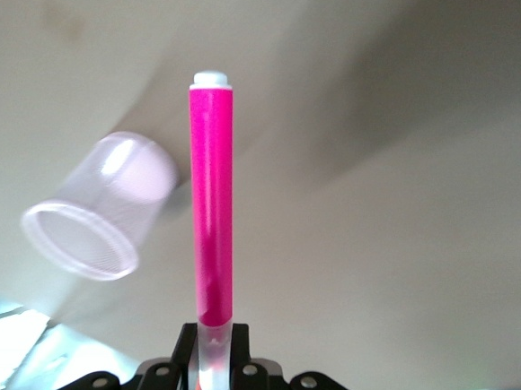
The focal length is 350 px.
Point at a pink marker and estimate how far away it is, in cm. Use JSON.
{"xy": [210, 91], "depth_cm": 9.8}
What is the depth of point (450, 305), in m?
0.36
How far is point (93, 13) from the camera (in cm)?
23.7
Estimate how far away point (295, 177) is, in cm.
29.4
